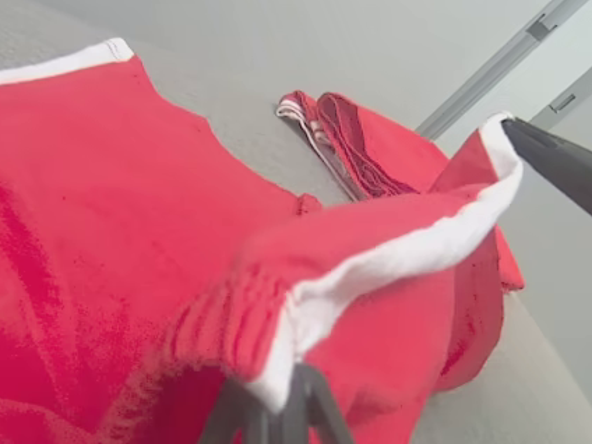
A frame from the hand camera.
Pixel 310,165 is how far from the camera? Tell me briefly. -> Somewhere near 468 millimeters.
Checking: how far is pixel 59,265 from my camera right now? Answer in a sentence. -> It's roughly 208 millimeters from the lens.
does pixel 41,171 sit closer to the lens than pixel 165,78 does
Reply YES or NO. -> YES.
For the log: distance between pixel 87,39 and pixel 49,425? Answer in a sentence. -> That's roughly 269 millimeters.
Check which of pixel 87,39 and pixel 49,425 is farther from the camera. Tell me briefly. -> Farther: pixel 87,39
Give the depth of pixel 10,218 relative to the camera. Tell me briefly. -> 211 millimeters from the camera.
